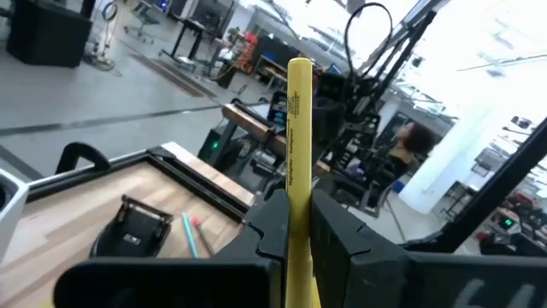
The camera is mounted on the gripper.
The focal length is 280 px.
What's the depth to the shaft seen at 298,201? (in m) About 0.10 metres
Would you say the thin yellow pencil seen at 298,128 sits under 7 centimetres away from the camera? No
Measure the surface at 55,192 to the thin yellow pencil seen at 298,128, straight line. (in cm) About 57 centimetres
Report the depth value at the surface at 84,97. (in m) About 2.69 metres
